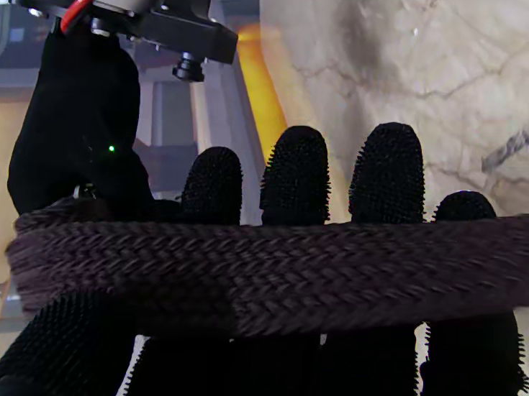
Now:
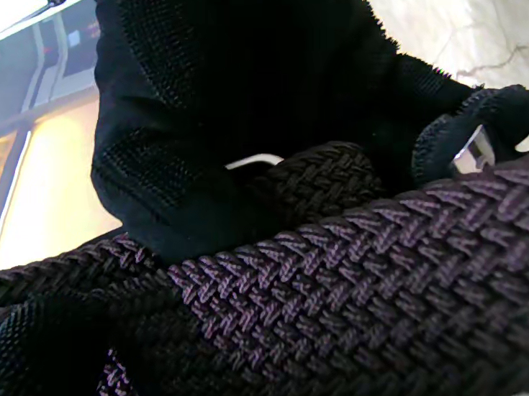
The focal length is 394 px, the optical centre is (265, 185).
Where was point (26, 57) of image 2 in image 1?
out of view
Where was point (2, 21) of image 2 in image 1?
out of view
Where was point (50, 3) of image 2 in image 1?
out of view
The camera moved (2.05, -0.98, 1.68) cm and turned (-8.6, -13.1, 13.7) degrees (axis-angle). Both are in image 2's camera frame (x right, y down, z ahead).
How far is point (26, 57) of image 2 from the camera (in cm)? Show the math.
Same point in image 1: out of view, so can't triangulate
Estimated depth ≈ 97.7 cm
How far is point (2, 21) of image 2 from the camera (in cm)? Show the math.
Same point in image 1: out of view, so can't triangulate
Estimated depth ≈ 101.7 cm
